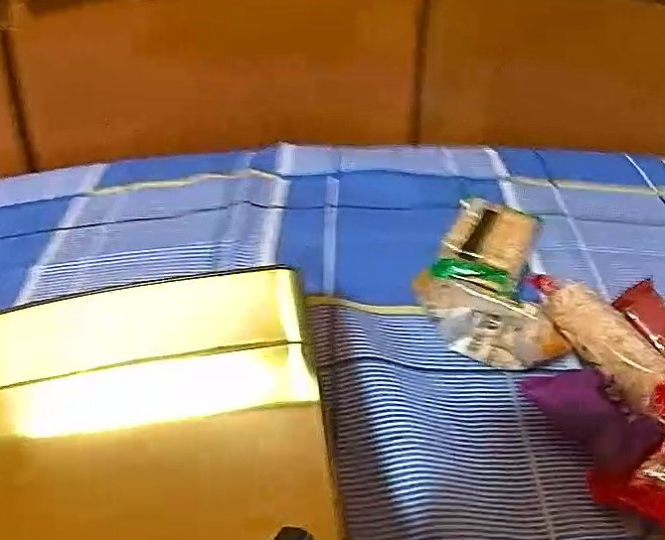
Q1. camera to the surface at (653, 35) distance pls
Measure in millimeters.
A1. Depth: 475 mm.

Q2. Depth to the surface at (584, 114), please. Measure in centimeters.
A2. Close to 53.0 cm.

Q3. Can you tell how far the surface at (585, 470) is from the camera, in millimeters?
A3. Somewhere near 257 mm.

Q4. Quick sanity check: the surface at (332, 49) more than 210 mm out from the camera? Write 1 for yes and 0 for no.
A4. 1

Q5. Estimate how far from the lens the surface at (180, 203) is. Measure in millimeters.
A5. Around 452 mm.

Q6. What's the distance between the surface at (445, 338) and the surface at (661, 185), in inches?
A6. 11.5 in or so.

